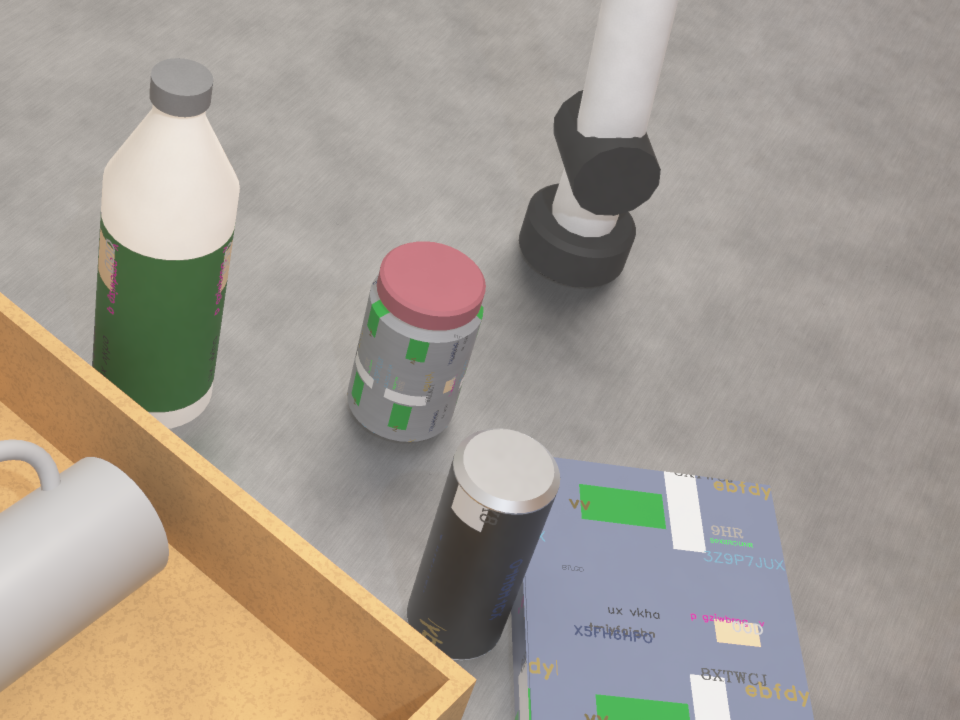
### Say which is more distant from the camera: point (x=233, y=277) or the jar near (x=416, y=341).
point (x=233, y=277)

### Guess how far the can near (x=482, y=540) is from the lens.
29.8 inches

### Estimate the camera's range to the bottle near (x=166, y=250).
31.5 inches

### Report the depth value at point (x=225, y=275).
33.3 inches

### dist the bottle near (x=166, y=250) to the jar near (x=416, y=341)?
5.8 inches

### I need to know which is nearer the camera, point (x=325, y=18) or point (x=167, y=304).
point (x=167, y=304)

